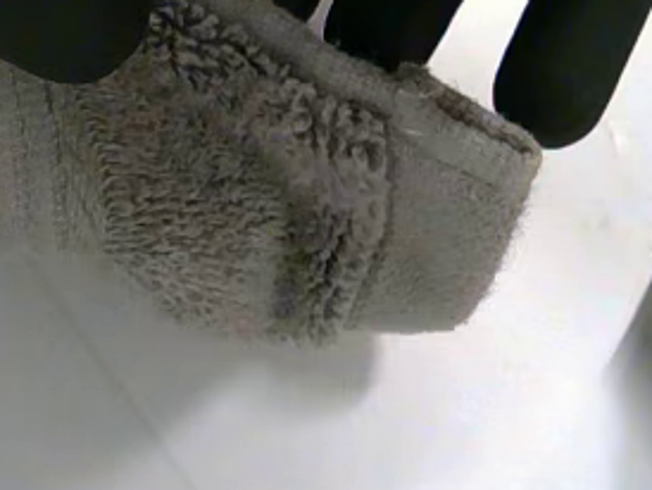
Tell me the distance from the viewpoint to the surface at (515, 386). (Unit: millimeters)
It's about 196 millimeters away.
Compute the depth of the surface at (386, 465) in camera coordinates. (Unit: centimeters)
Around 17.1 centimeters.
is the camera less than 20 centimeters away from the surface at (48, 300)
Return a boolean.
True
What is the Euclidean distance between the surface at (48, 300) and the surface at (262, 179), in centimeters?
I get 4.0 centimeters.
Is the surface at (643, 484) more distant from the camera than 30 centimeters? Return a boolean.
False
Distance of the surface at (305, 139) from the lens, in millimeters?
The camera is 130 millimeters from the surface at (305, 139).
